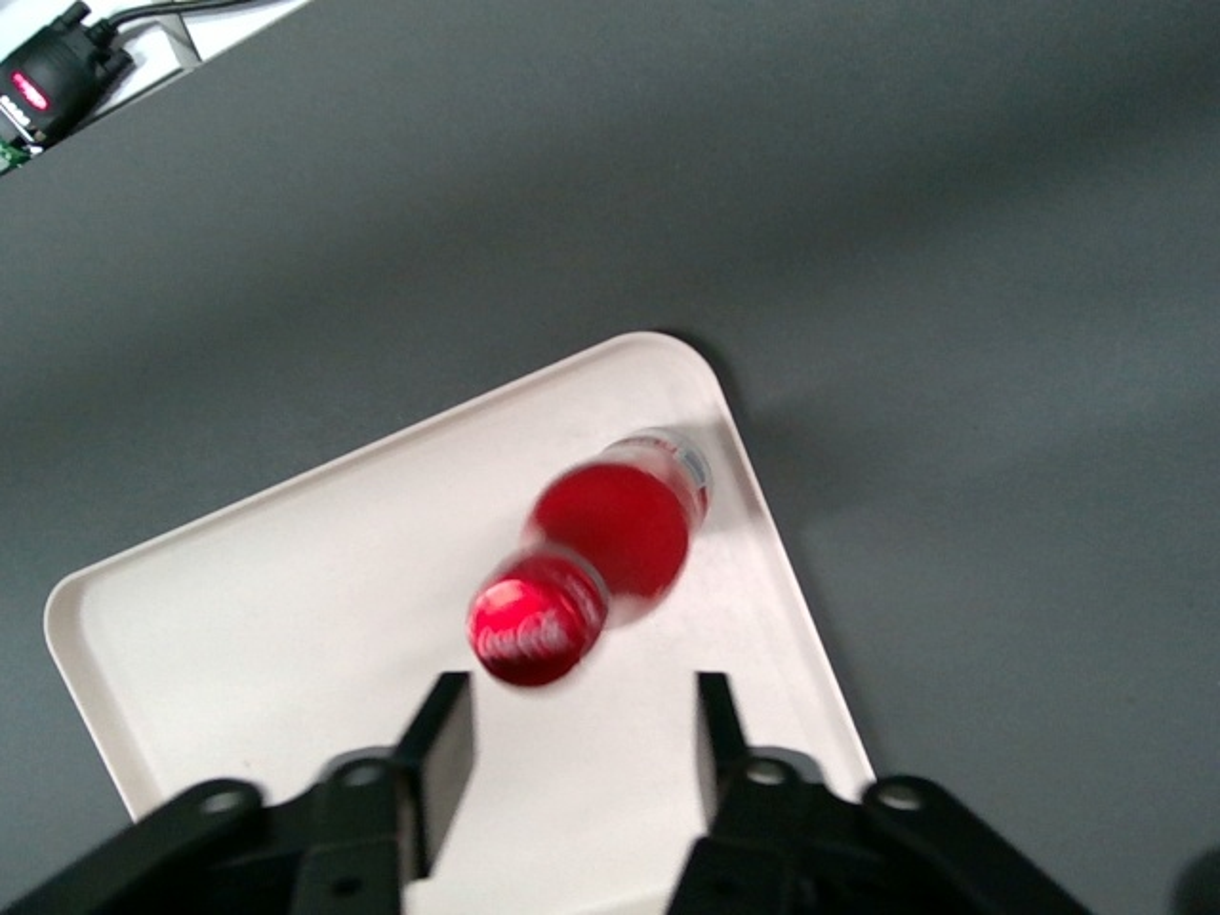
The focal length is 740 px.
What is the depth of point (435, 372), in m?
0.336
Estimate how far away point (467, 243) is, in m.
0.325
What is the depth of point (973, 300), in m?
0.301
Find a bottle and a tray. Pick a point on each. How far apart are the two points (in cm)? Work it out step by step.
Bottle: pixel (607, 532), depth ≈ 21.0 cm
Tray: pixel (269, 639), depth ≈ 36.7 cm
Offset across the image ≈ 18.6 cm
Depth offset = 36.7 - 21.0 = 15.7 cm
Total distance = √(offset across the image² + depth offset²) = √(18.6² + 15.7²) = 24.3 cm
